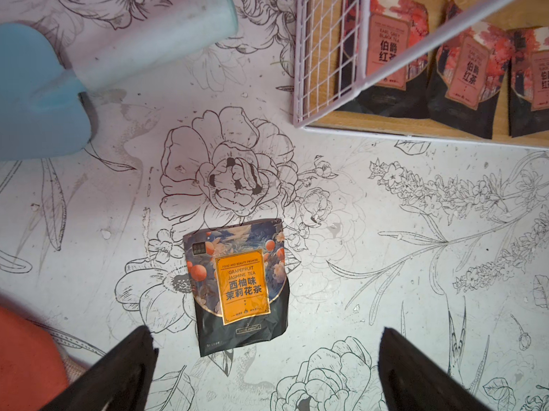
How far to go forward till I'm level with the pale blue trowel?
About 9cm.
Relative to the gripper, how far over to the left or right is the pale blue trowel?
My estimate is 15cm to the left.
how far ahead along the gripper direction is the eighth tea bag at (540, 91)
Something like 18cm.
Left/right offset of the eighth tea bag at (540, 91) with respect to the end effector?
My estimate is 26cm to the right.
